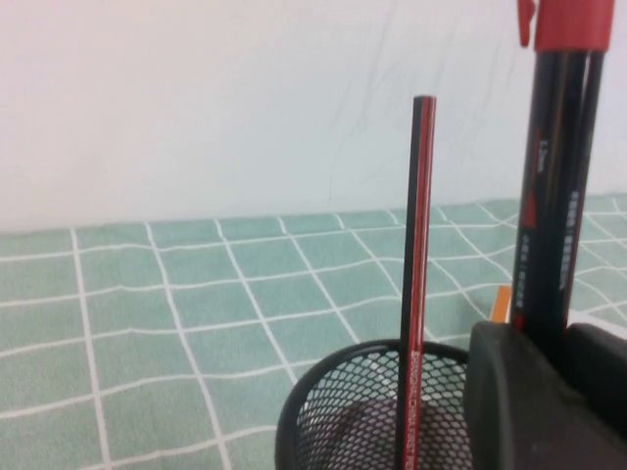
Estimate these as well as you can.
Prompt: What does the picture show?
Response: A black mesh cup holding a thin black and red stick stands on a green checked cloth, with a thicker black and red object close to the camera and a pale wall behind.

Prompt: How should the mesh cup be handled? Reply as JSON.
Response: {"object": "mesh cup", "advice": "Grip it gently by the rim or side and keep it upright so its contents don't spill."}

Prompt: Distance of the surface at <286, 144> relative to the pen located at <551, 196>? (Unit: inches) No need to be exact.
Response: 17 inches.

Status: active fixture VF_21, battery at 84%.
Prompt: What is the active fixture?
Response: VF_21

Prompt: Now find how far the surface at <477, 397> is from the surface at <552, 118>. (Unit: inches) No need to be exact.
Response: 2 inches.

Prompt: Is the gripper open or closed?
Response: Closed, or nearly so, around an object

